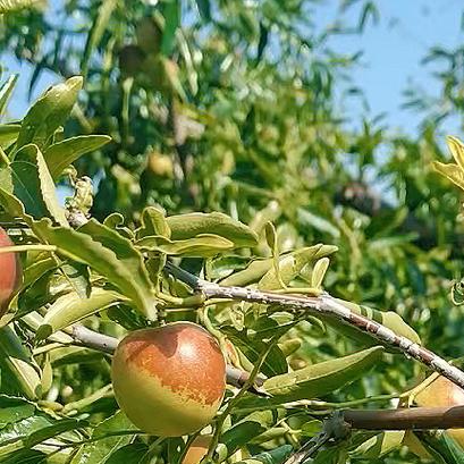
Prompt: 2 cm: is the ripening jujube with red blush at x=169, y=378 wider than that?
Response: yep

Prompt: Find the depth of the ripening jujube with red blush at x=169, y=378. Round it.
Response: 53 cm

